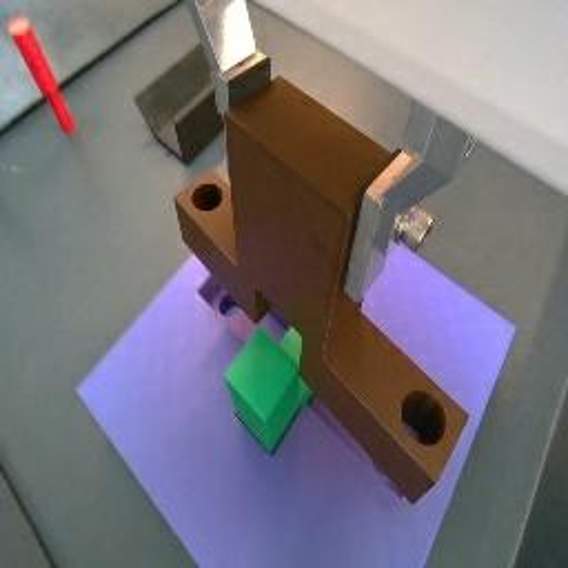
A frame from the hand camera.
Prompt: Which one is less deep in the scene, point column 389, row 220 or point column 453, row 191?
Response: point column 389, row 220

Prompt: i need the depth for point column 271, row 229
I need it in cm.
Response: 15.2

Prompt: In this picture, how far from the camera is point column 329, row 422 (cm)?
Response: 25.1

Prompt: For point column 535, row 376 and point column 307, row 198, how much farther from the camera is the first (cm)?
Response: 16.9

Prompt: Point column 329, row 422 and point column 165, row 345: distance (cm)?
Response: 12.9

Prompt: How far does point column 165, row 345 lie from the point of view of this shot (cm)?
Response: 26.0

Prompt: What is the true 3D distance from point column 271, row 229 to point column 307, row 198 (cm)?
Response: 3.1

Prompt: Calculate the distance from point column 453, row 191 to point column 389, row 220. I need it in cm.
Response: 32.1

